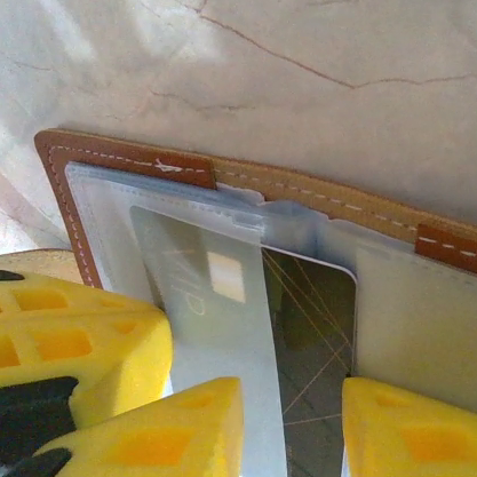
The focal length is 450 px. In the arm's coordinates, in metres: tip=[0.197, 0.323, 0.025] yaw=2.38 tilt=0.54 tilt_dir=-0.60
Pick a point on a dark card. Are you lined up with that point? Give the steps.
Dark card: at (313, 343)
Spot straight below the gripper: (302, 385)
Error right in the image: about 0.002 m
Error up in the image: about 0.013 m
Image right, in the arm's axes = (cos(yaw), sin(yaw)) = (cos(2.38), sin(2.38)) = (-0.724, 0.690)
Image up, in the arm's axes = (-sin(yaw), cos(yaw)) = (-0.690, -0.724)
Move = error right * image right + error up * image up = 0.002 * (-0.724, 0.690) + 0.013 * (-0.690, -0.724) = (-0.010, -0.008) m
Goal = tip + move = (0.197, 0.323) + (-0.010, -0.008) = (0.187, 0.315) m
Distance to move = sqrt((-0.010)^2 + (-0.008)^2) = 0.013 m
Lined up (within 0.02 m)? 0.013 < 0.02, so yes
